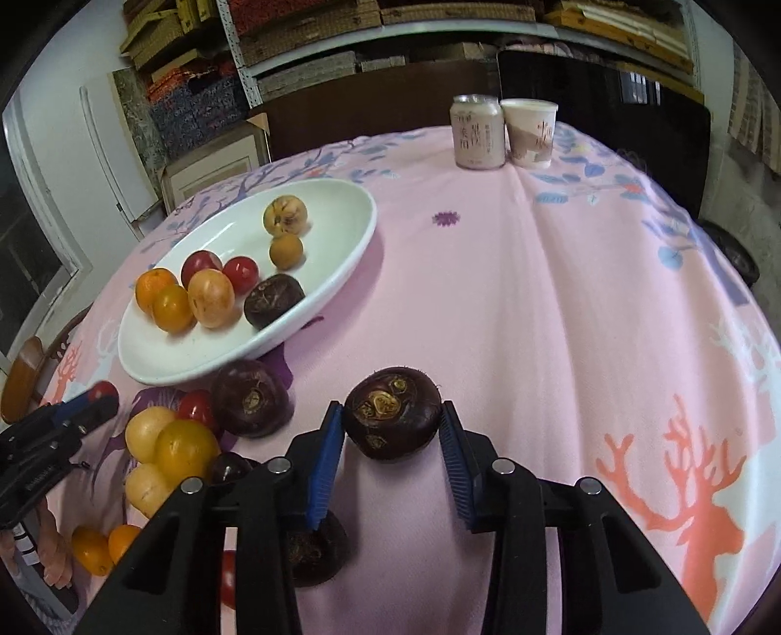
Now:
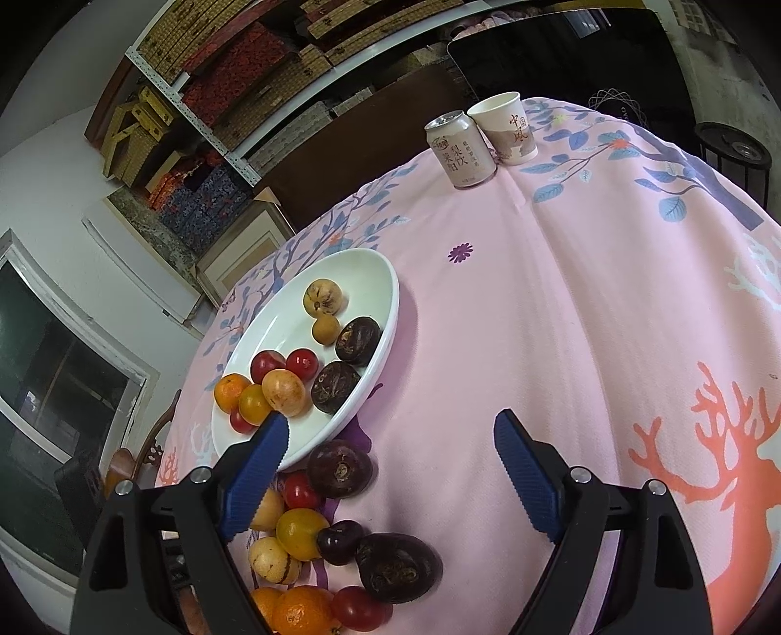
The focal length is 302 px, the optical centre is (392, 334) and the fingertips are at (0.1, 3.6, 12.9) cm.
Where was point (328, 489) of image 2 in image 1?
[231, 419]
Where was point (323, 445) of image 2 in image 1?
[240, 361]
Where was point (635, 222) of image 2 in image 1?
[633, 253]
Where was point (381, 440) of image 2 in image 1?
[305, 380]
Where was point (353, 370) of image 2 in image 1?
[300, 288]
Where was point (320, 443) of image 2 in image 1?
[235, 359]
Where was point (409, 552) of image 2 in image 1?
[316, 526]
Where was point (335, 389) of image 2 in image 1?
[277, 298]
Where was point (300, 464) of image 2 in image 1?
[205, 381]
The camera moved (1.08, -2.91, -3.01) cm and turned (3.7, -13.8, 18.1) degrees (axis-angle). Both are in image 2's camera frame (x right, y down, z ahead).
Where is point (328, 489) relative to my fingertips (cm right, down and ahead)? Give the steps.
Same point in image 1: (231, 419)
Lens distortion: too large to triangulate
Depth ≈ 16.9 cm
Right of the camera ≈ -4.0 cm
Down from the camera ≈ 9.8 cm
From the fingertips = (right, down, depth) − fingertips = (-4.0, 9.8, 16.9) − (0.1, 3.6, 12.9) = (-4.1, 6.2, 4.0) cm
Is that point where the fingertips would close? no
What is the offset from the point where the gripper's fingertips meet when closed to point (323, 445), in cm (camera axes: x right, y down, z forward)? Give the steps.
Same point in image 1: (240, 361)
Lens distortion: small
With the camera's turn undone = (240, 361) rotated by (-3.7, 13.8, -18.1) degrees = (338, 410)
Shift in y = 410 − 445 = -35 px
Pixels from centre = 410 − 334 = 76 px
Depth = (focal length × move down − pixels from centre × move ahead) ÷ shift = (302 × (-2.91) − 76 × (-3.01)) ÷ (-35) = (-878.82 − (-228.76)) ÷ (-35) = -650.06 ÷ (-35) = 18.6 cm
Right of the camera ≈ -4.5 cm
Down from the camera ≈ 7.3 cm
From the fingertips = (right, down, depth) − fingertips = (-4.5, 7.3, 18.6) − (0.1, 3.6, 12.9) = (-4.6, 3.7, 5.7) cm
Is that point where the fingertips would close? no
